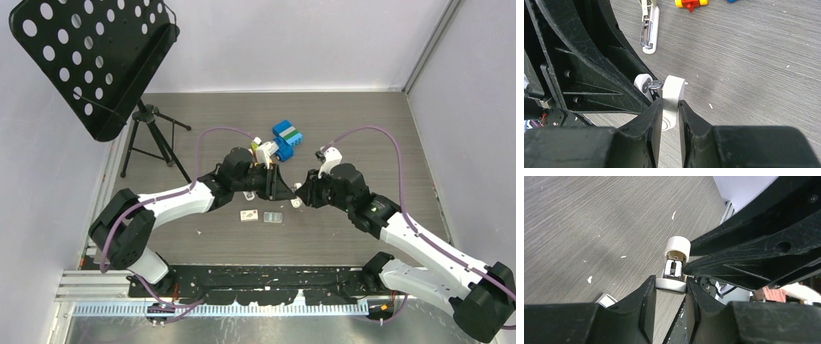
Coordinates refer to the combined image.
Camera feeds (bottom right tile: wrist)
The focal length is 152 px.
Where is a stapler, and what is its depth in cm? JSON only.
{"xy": [677, 246], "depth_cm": 12.8}
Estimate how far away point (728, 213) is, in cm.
59.4
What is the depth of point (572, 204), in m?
0.21
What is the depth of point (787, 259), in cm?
11.6
